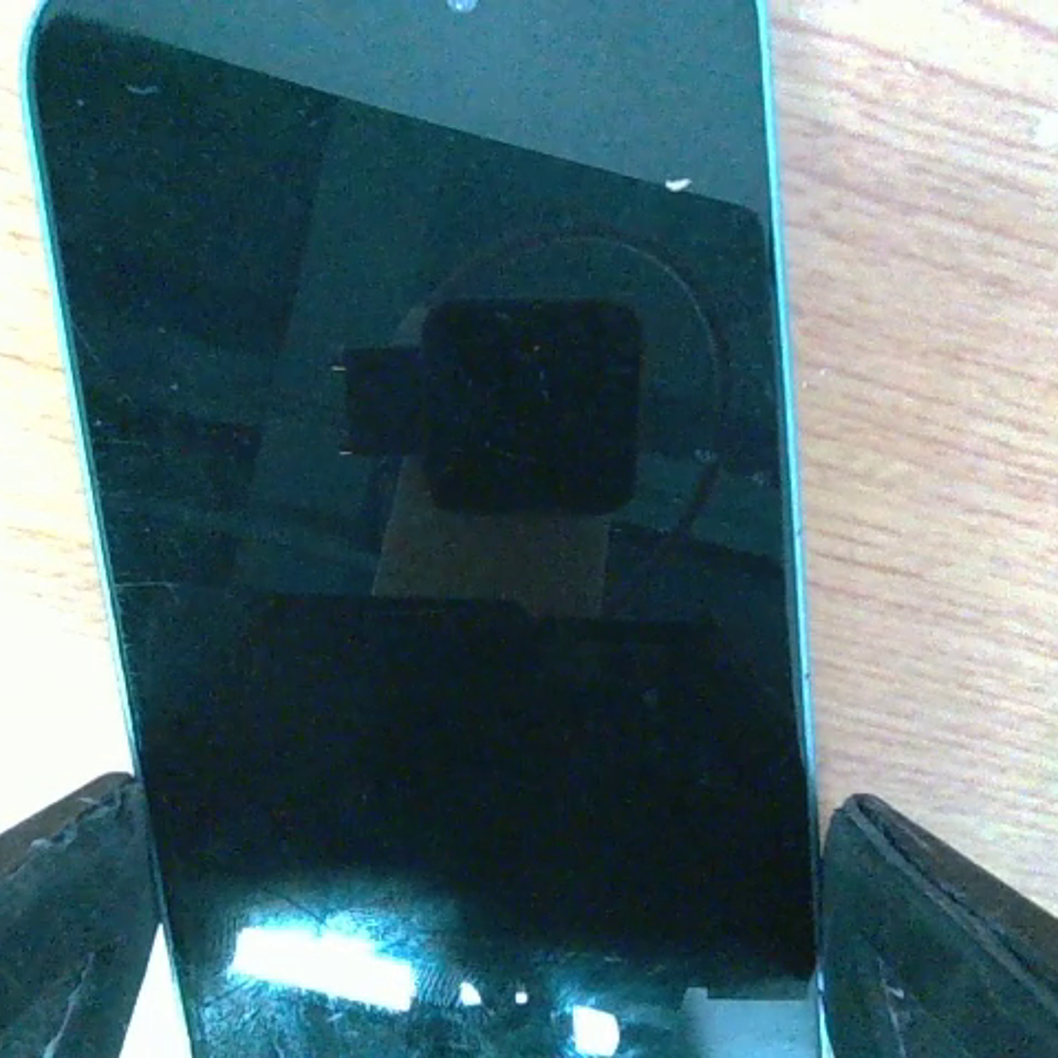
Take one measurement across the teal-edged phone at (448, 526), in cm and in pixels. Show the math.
True size ≈ 7.4 cm
Endpoints: (100, 547), (797, 506)
Apparent size = √((797 - 100)² + (547 - 506)²) = 698 px
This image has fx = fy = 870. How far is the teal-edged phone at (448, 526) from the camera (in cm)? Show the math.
Depth = focal length × true size / apparent size = 870 × 7.4 / 698 = 9.2 cm
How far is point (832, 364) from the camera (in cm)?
9.4
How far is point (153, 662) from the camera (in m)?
0.09
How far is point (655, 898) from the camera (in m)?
0.10
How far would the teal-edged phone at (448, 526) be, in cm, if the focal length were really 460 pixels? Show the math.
Depth = focal length × true size / apparent size = 460 × 7.4 / 698 = 4.9 cm
